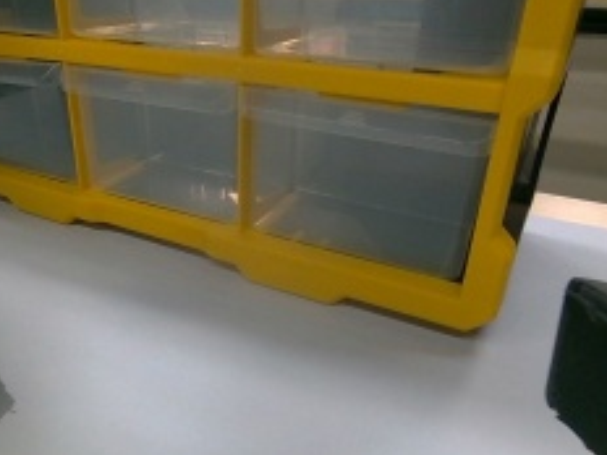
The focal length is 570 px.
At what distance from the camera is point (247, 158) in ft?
0.99

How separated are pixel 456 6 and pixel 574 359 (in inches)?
7.05

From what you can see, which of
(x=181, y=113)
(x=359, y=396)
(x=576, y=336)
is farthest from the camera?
(x=181, y=113)

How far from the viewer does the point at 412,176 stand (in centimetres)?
27.4

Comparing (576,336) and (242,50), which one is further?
(242,50)

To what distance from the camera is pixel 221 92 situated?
286 millimetres

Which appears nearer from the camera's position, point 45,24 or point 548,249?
point 45,24

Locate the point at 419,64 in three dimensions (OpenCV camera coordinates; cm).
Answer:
(4.7, -6.8, 25.1)

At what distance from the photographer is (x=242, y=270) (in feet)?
1.04

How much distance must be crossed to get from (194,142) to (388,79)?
11.7 cm

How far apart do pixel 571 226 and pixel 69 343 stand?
326mm

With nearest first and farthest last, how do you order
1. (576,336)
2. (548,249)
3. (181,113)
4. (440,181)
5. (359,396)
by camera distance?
1. (576,336)
2. (359,396)
3. (440,181)
4. (181,113)
5. (548,249)

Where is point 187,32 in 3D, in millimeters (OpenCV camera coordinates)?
(-60, -100, 291)

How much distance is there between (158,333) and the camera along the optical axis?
10.56 inches

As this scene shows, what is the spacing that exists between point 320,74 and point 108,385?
0.17 m

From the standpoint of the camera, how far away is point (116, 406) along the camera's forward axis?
222 mm

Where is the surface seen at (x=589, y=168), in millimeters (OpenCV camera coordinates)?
(367, -75, 806)

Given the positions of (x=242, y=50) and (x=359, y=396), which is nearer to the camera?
(x=359, y=396)

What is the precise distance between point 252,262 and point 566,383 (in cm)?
22.6

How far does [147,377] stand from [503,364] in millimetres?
158

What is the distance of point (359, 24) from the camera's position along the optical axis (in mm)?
255

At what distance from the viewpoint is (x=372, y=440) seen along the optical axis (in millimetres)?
219

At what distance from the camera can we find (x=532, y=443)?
8.84 inches
